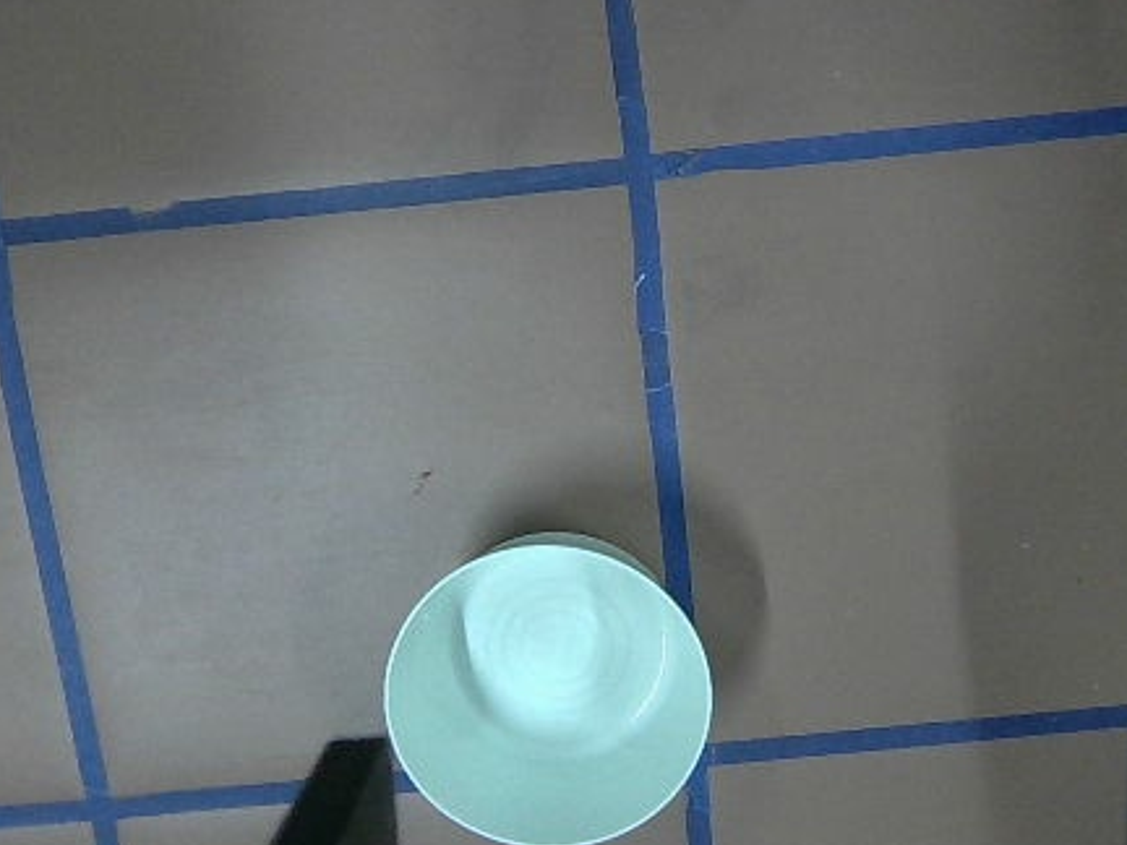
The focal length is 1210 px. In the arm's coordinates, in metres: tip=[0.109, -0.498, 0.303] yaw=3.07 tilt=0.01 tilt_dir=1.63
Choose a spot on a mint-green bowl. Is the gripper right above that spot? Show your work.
Mint-green bowl: pixel (549, 695)
Spot straight below the gripper: (698, 378)
Gap right in the picture ≈ -0.062 m
Gap up in the picture ≈ -0.127 m
Picture right, in the arm's axes = (cos(yaw), sin(yaw)) = (cos(3.07), sin(3.07)) = (-0.997, 0.072)
Picture up, in the arm's axes = (-sin(yaw), cos(yaw)) = (-0.072, -0.997)
Move = gap right × picture right + gap up × picture up = -0.062 × (-0.997, 0.072) + (-0.127) × (-0.072, -0.997) = (0.071, 0.122) m
Target = tip + move = (0.109, -0.498) + (0.071, 0.122) = (0.180, -0.376) m
Length of the move = √(0.071² + 0.122²) = 0.141 m
Lined up (within 0.02 m)? 0.141 ≥ 0.02, so no
